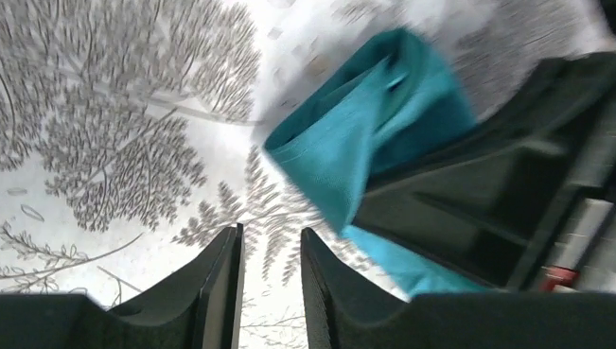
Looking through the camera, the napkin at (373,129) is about 172 mm away.
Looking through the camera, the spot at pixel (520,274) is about 168 mm away.
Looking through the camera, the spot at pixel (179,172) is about 166 mm away.
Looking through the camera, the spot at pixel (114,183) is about 156 mm away.
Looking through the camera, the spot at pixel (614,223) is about 154 mm away.
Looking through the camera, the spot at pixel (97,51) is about 140 mm away.
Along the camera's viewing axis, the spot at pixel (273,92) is 176 mm out.
